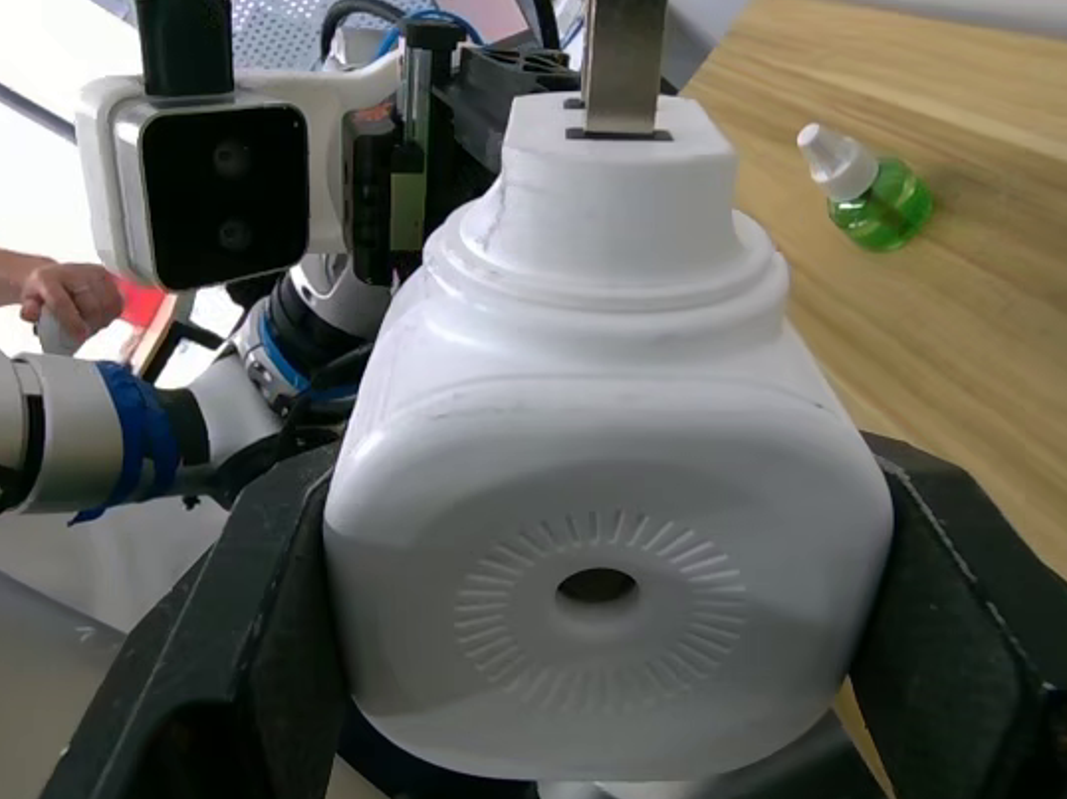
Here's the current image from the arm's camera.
Seen through the front of a slide of this image, which side holds the small green bottle at column 881, row 203, left or right?
Right.
If the white cap at column 841, row 163 were slid straight up to the top edge of the photo, would it still be in the right half?
Yes.
